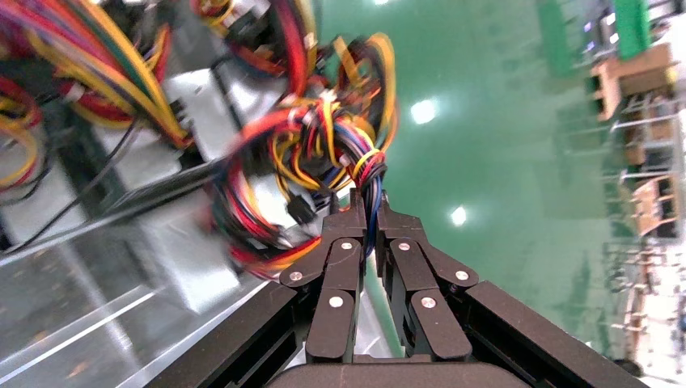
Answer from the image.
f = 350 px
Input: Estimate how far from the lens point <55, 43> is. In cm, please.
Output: I'd say 16.8cm.
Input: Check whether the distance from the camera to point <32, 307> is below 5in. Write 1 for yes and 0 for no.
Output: 0
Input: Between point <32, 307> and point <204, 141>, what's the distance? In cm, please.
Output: Roughly 20.6cm in a straight line.
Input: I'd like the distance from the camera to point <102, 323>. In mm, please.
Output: The camera is 319mm from point <102, 323>.
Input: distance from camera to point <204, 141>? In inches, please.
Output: Estimated at 10.2in.
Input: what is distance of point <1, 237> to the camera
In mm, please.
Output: Maybe 180mm.
